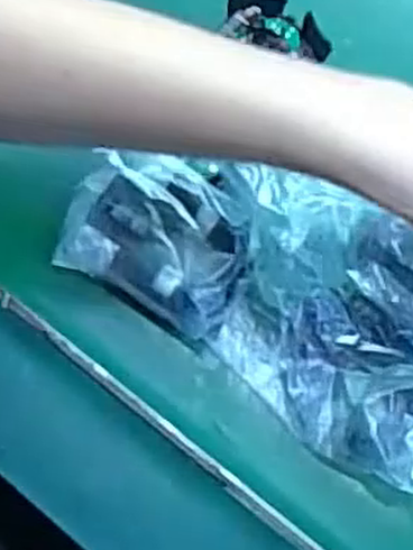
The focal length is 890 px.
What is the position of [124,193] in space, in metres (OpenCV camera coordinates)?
(-0.034, -0.034, 0.369)

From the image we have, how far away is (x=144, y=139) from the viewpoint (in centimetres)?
29.1

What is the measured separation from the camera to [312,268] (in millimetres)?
363

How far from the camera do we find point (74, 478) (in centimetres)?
36.4

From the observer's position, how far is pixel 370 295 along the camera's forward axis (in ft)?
1.205

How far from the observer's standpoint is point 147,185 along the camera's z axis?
1.218 ft

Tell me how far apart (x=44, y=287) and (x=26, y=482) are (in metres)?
0.087

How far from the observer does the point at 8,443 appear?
0.367 m

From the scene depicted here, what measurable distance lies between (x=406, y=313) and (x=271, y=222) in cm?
6.7

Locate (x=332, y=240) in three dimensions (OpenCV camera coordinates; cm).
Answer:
(5.2, -1.5, 36.9)

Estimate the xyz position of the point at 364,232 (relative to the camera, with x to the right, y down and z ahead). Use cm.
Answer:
(6.6, -1.8, 36.9)

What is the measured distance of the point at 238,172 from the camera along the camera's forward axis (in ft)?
1.199

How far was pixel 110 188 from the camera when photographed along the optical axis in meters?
0.370

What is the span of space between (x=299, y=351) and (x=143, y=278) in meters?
0.070

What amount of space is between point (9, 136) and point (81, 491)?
5.67 inches

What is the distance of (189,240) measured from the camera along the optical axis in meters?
0.367

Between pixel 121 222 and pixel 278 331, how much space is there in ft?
0.260
